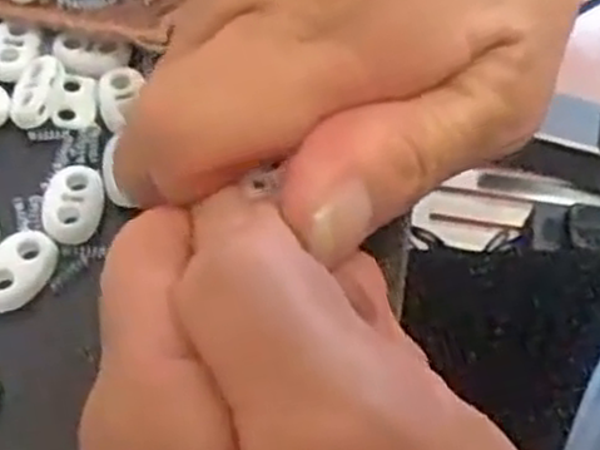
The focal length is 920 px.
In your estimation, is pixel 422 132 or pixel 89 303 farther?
pixel 89 303

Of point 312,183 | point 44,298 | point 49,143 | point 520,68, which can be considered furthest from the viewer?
point 49,143

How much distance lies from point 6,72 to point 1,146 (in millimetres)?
25

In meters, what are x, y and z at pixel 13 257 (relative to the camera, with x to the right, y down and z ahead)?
(-0.072, 0.008, 0.225)

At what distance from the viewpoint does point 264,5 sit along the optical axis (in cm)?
16.5

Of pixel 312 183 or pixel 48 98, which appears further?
pixel 48 98

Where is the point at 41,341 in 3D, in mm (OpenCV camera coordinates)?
(-63, 28, 221)

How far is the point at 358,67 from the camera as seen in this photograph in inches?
6.31

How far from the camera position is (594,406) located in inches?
14.50

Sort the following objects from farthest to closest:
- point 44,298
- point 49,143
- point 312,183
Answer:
point 49,143
point 44,298
point 312,183

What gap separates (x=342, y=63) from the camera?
15.9 cm

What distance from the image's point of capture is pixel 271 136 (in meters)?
0.16

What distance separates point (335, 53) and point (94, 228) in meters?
0.10

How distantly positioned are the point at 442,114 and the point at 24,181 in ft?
0.40

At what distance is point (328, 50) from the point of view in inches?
6.22

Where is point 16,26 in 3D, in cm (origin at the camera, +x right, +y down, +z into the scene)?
(-8.3, -5.8, 26.3)

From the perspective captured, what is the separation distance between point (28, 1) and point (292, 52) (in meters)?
0.14

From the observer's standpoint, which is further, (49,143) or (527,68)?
(49,143)

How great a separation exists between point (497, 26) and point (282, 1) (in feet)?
0.13

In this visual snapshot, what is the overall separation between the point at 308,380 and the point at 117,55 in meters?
0.16

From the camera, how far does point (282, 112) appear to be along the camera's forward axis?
15.7 cm

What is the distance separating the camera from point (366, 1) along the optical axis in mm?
156

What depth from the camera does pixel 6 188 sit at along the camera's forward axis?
0.24 m
